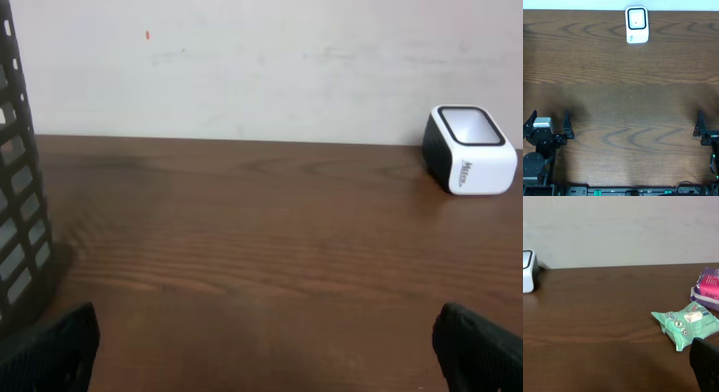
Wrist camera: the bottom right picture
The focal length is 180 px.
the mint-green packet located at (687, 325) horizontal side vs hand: right
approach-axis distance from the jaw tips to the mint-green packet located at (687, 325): 182 millimeters
